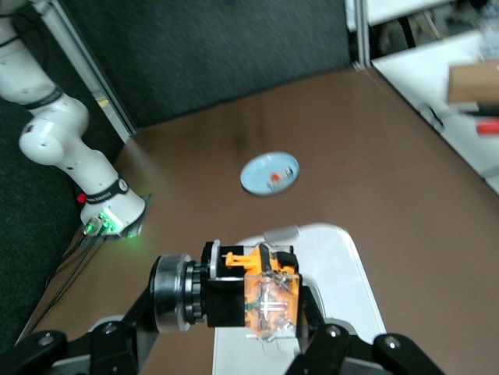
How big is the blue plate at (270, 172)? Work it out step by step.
Physical size ~ 18.3 cm
Edge pixels: (242, 183), (298, 164)
Size in the image = sqrt((298 - 242)**2 + (183 - 164)**2) = 59 px
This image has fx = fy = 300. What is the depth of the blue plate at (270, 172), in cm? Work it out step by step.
Distance = focal length * physical size / size in the image = 300 * 18.3 / 59 = 93.1 cm
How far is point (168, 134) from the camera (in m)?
1.409
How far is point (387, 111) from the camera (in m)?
1.039
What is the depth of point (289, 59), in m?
1.398
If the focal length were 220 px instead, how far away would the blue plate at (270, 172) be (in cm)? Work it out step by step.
Distance = focal length * physical size / size in the image = 220 * 18.3 / 59 = 68.2 cm
